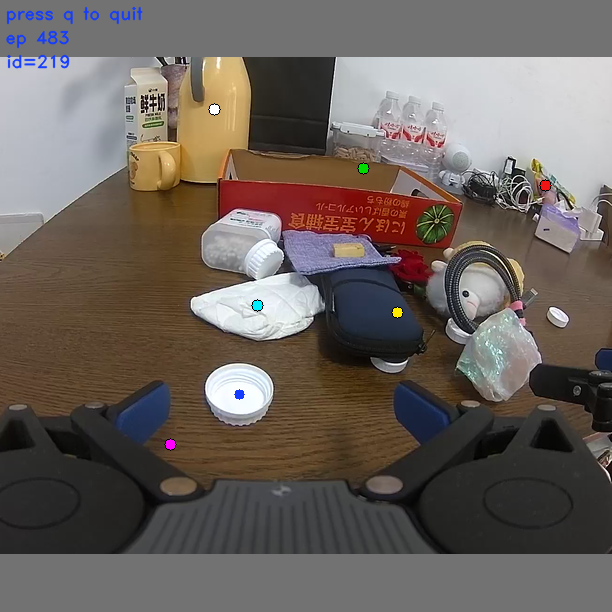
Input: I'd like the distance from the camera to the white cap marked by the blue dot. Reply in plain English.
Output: 8.1 inches, roughly.
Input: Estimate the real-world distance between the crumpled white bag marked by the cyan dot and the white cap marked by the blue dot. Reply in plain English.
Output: That's roughly 3.7 inches.
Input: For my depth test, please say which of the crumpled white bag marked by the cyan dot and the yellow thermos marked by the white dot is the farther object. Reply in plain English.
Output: I think the yellow thermos.
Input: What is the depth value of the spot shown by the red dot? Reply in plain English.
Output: It's about 33.1 inches away.
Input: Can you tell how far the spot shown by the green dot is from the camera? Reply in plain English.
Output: 24.4 inches.
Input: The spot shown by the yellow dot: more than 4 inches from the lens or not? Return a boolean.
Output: True
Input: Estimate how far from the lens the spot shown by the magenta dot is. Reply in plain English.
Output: Maybe 7.2 inches.
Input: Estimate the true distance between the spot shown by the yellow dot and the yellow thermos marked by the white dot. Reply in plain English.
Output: Best guess: 19.7 inches.
